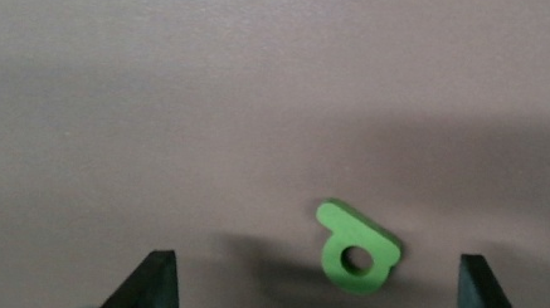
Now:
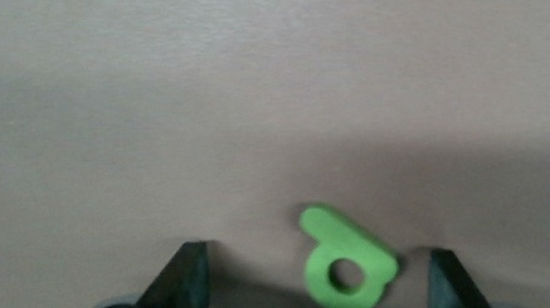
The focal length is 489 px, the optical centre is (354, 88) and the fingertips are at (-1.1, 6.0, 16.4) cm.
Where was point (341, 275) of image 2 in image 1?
[353, 259]
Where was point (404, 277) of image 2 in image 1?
[408, 260]
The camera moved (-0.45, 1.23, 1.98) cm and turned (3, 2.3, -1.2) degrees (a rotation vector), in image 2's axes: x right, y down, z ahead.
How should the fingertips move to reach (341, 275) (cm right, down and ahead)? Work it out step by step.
In image 1: (353, 259)
Lens distortion: small
Corrected for the turn = (353, 259) rotated by (-3, -2.3, 1.2) degrees = (329, 288)
Shift in y = 288 - 275 = 13 px
Pixels from centre = 288 - 88 = 200 px
Depth = (focal length · move down - pixels from centre · move ahead) / shift = (489 · 1.23 - 200 · 1.98) / 13 = (601.47 - 396) / 13 = 205.47 / 13 = 15.8 cm
Right of the camera = (x - centre x) · depth / focal length = (341 - 354) · 15.8 / 489 = -0.4 cm
Down from the camera = (y - centre y) · depth / focal length = (275 - 88) · 15.8 / 489 = 6.0 cm
Offset = (right, down, depth) - fingertips = (-0.4, 6.0, 15.8) - (-1.1, 6.0, 16.4) = (0.7, 0.0, -0.6) cm
Is that point where the fingertips would close? yes
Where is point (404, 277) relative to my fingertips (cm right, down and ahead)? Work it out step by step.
In image 1: (408, 260)
Lens distortion: small
Corrected for the turn = (408, 260) rotated by (-3, -2.3, 1.2) degrees = (385, 290)
Shift in x = 385 - 404 = -19 px
Pixels from centre = 385 - 354 = 31 px
Depth = (focal length · move right - pixels from centre · move ahead) / shift = (489 · (-0.45) - 31 · 1.98) / (-19) = (-220.05 - 61.38) / (-19) = -281.43 / (-19) = 14.8 cm
Right of the camera = (x - centre x) · depth / focal length = (404 - 354) · 14.8 / 489 = 1.5 cm
Down from the camera = (y - centre y) · depth / focal length = (277 - 88) · 14.8 / 489 = 5.7 cm
Offset = (right, down, depth) - fingertips = (1.5, 5.7, 14.8) - (-1.1, 6.0, 16.4) = (2.6, -0.3, -1.6) cm
Is that point where the fingertips would close? maybe
